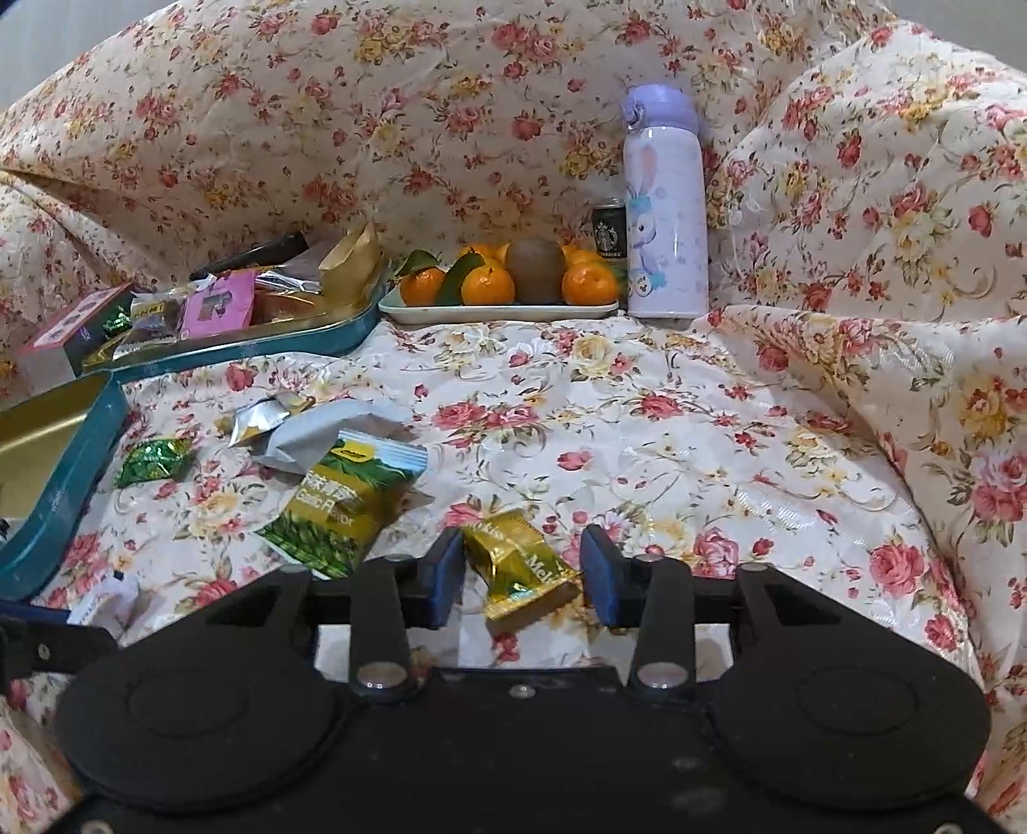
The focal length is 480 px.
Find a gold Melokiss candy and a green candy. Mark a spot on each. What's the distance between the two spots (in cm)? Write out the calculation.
Gold Melokiss candy: pixel (529, 580), depth ≈ 13.2 cm
Green candy: pixel (158, 459), depth ≈ 20.6 cm
Gap in the image plane ≈ 20.5 cm
Depth gap = 20.6 − 13.2 = 7.4 cm
Distance = √(gap in the image plane² + depth gap²) = √(20.5² + 7.4²) = 21.8 cm
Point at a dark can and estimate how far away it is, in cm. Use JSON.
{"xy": [608, 215], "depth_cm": 38.2}
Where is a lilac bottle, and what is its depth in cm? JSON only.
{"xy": [668, 273], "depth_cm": 32.7}
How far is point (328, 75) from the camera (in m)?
0.321
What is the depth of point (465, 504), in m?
0.193
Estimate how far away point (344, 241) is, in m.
0.368
